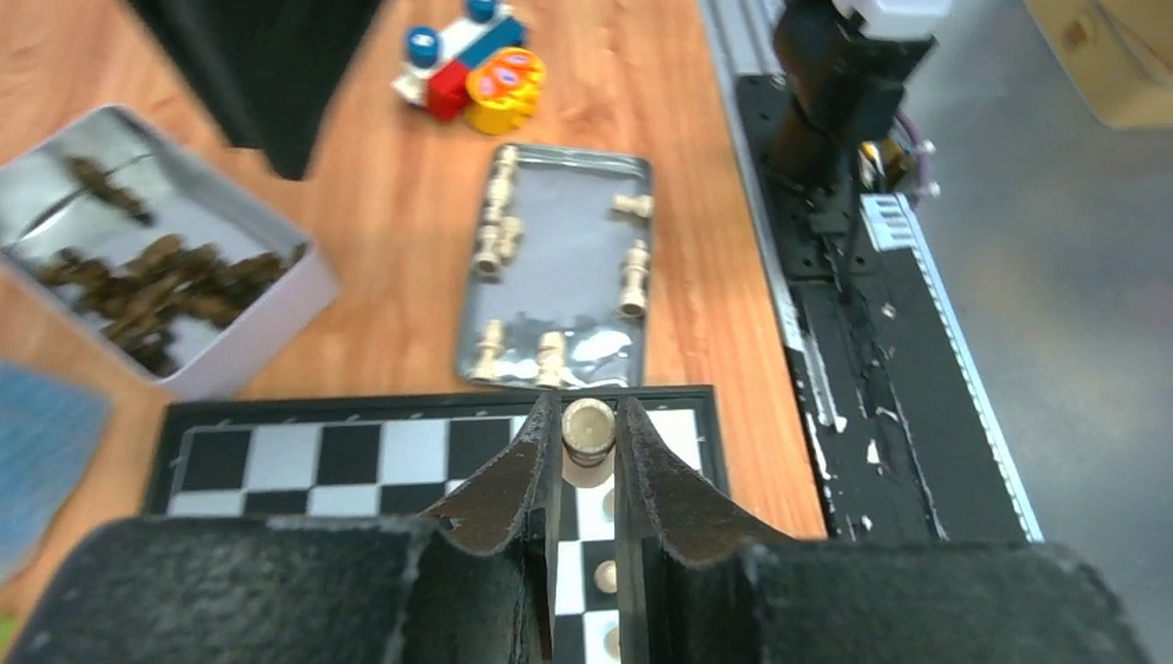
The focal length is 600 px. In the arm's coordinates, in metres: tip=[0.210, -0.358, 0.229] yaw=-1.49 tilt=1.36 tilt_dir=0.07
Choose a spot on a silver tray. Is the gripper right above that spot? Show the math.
Silver tray: at (555, 291)
Going straight down, the gripper lands at: (591, 407)
Offset right in the picture ~ -0.021 m
Offset up in the picture ~ 0.162 m
Picture right, in the arm's axes = (cos(yaw), sin(yaw)) = (cos(-1.49), sin(-1.49)) = (0.081, -0.997)
Picture up, in the arm's axes = (-sin(yaw), cos(yaw)) = (0.997, 0.081)
Move = offset right * picture right + offset up * picture up = -0.021 * (0.081, -0.997) + 0.162 * (0.997, 0.081) = (0.160, 0.034) m
Goal = tip + move = (0.210, -0.358) + (0.160, 0.034) = (0.370, -0.324) m
Distance to move = sqrt(0.160**2 + 0.034**2) = 0.164 m
Lined up (within 0.02 m)? 0.164 >= 0.02, so no
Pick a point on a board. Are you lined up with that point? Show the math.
Board: at (324, 457)
Going straight down, the gripper lands at: (591, 407)
Offset right in the picture ~ -0.143 m
Offset up in the picture ~ 0.039 m, ignoring height (the point only appears below the landing spot because of the viewpoint)
Picture right, in the arm's axes = (cos(yaw), sin(yaw)) = (cos(-1.49), sin(-1.49)) = (0.081, -0.997)
Picture up, in the arm's axes = (-sin(yaw), cos(yaw)) = (0.997, 0.081)
Move = offset right * picture right + offset up * picture up = -0.143 * (0.081, -0.997) + 0.039 * (0.997, 0.081) = (0.027, 0.146) m
Goal = tip + move = (0.210, -0.358) + (0.027, 0.146) = (0.237, -0.212) m
Distance to move = sqrt(0.027**2 + 0.146**2) = 0.148 m
Lined up (within 0.02 m)? 0.148 >= 0.02, so no
